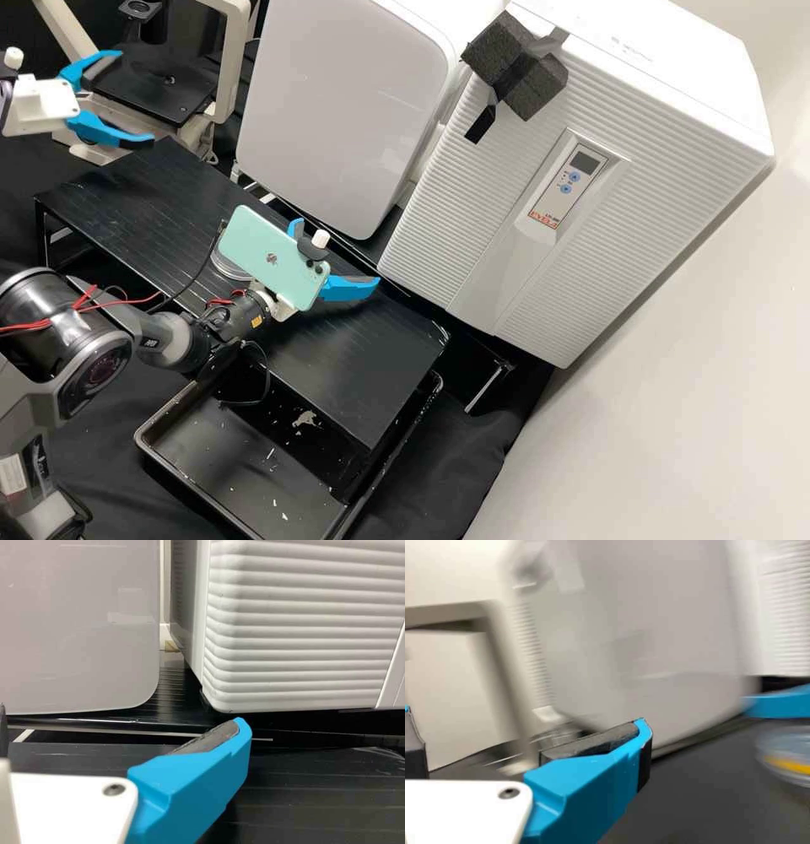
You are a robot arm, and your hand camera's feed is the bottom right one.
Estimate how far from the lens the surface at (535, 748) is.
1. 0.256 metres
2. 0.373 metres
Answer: 2
